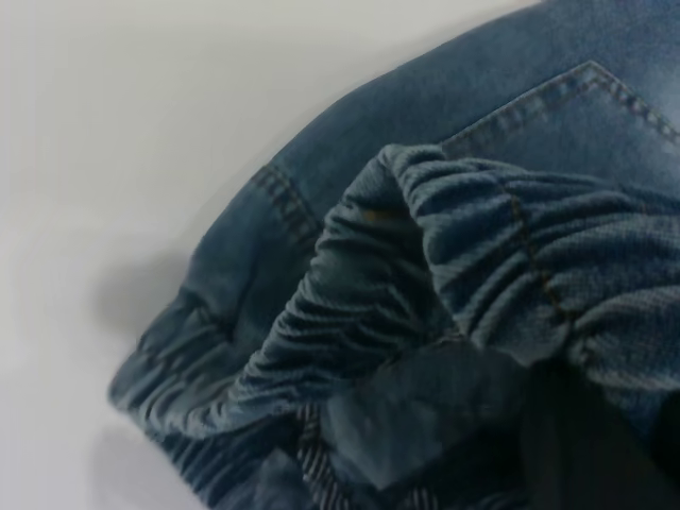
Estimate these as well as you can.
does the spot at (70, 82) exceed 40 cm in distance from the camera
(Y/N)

N

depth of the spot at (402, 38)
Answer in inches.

~10.4 in

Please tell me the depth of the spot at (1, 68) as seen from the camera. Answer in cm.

~23.6 cm

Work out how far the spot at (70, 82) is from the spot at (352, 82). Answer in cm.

~10.4 cm

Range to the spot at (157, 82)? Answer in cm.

~24.5 cm

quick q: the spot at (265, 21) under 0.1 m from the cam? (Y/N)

N

